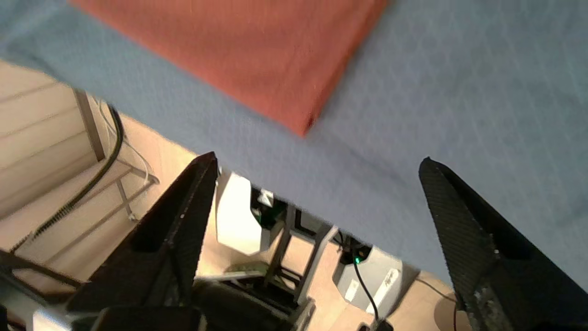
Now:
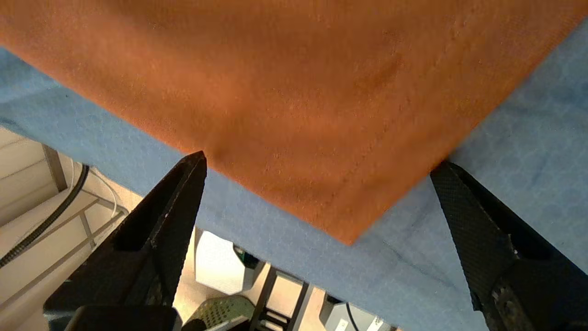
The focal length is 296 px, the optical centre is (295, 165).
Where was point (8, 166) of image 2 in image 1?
[54, 136]
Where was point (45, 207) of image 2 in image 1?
[86, 174]
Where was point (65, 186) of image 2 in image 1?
[103, 156]
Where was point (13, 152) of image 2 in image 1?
[58, 122]
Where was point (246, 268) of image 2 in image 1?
[263, 229]
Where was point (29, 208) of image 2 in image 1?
[73, 174]
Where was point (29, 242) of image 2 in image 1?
[74, 204]
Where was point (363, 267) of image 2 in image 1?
[324, 168]
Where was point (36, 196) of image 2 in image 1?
[78, 164]
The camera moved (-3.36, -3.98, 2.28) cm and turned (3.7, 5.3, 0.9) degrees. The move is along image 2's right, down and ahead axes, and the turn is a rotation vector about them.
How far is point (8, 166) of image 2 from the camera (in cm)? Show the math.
Match in image 1: (54, 136)
Lens distortion: small
Without the rotation = (54, 136) rotated by (-3.7, -5.3, -0.9) degrees = (5, 158)
Parallax in y = 158 - 166 = -8 px, too small to triangulate
Estimated depth ≈ 121.0 cm
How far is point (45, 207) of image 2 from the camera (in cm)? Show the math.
Match in image 1: (86, 174)
Lens distortion: small
Without the rotation = (86, 174) rotated by (-3.7, -5.3, -0.9) degrees = (41, 198)
Parallax in y = 198 - 207 = -9 px, too small to triangulate
Estimated depth ≈ 137.2 cm
